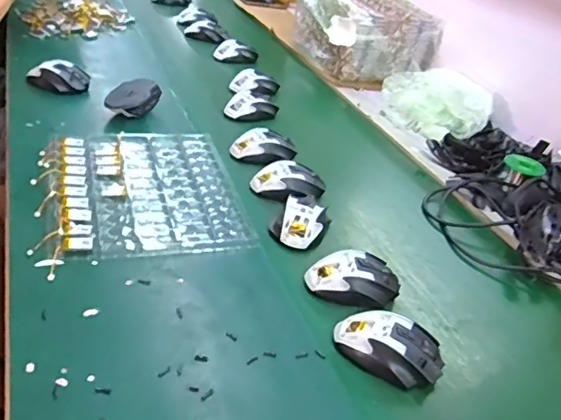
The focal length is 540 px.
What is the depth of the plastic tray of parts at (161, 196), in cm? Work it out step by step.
Edge pixels: (93, 236), (255, 236)
Physical size ≈ 23.4 cm
Apparent size = 255 - 93 = 162 px
Depth = focal length · physical size / apparent size = 540 · 23.4 / 162 = 78.0 cm
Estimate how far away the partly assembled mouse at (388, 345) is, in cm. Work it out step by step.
Edge pixels: (338, 321), (442, 375)
Physical size ≈ 12.6 cm
Apparent size = √((442 - 338)² + (375 - 321)²) = 117 px
Depth = focal length · physical size / apparent size = 540 · 12.6 / 117 = 58.2 cm
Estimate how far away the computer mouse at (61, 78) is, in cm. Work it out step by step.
Edge pixels: (27, 72), (89, 87)
Physical size ≈ 11.9 cm
Apparent size = √((89 - 27)² + (87 - 72)²) = 64 px
Depth = focal length · physical size / apparent size = 540 · 11.9 / 64 = 100.4 cm
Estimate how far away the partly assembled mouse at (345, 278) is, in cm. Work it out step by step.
Edge pixels: (305, 272), (400, 288)
Physical size ≈ 11.9 cm
Apparent size = √((400 - 305)² + (288 - 272)²) = 96 px
Depth = focal length · physical size / apparent size = 540 · 11.9 / 96 = 66.9 cm
